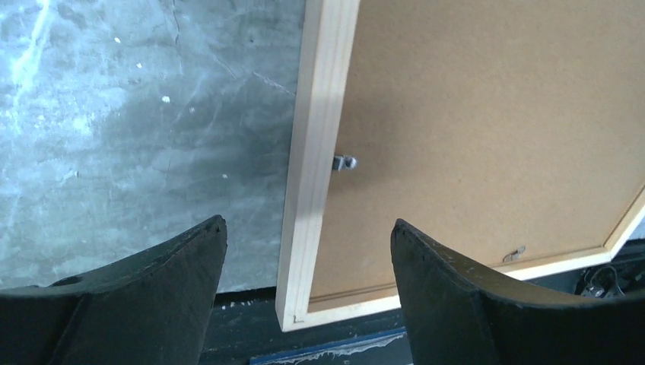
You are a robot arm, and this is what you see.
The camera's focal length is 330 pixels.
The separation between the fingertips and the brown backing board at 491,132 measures 13.9 cm.
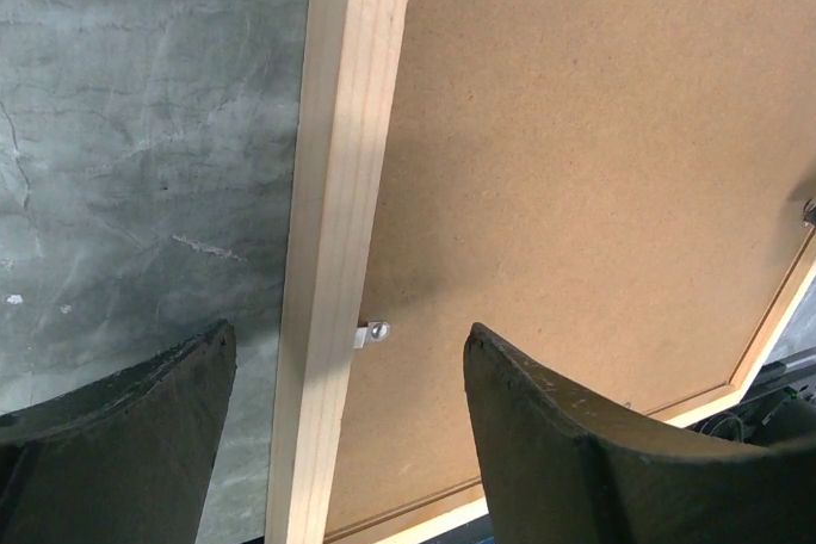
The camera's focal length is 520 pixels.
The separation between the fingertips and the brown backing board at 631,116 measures 12.8 cm.
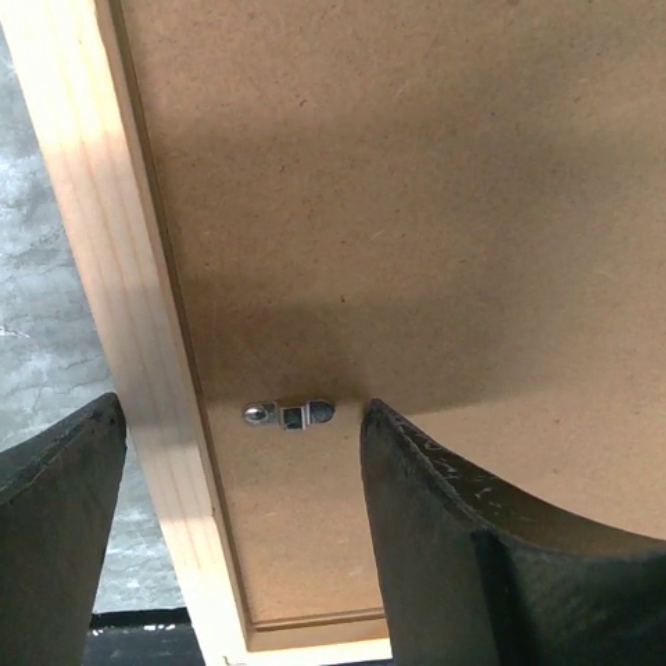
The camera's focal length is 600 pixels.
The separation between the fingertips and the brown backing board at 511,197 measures 7.8 cm.
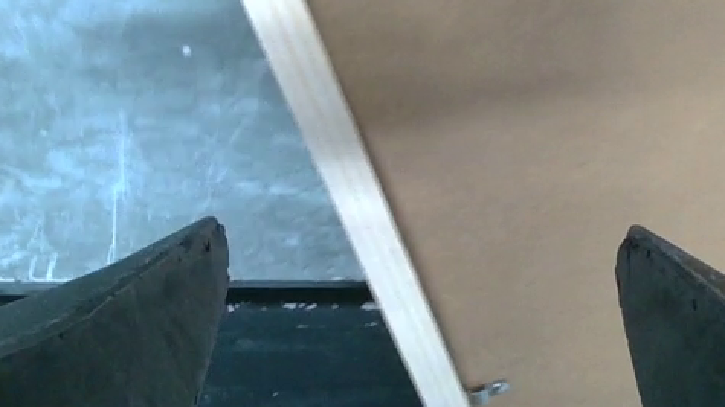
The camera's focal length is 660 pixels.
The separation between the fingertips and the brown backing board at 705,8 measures 13.4 cm.
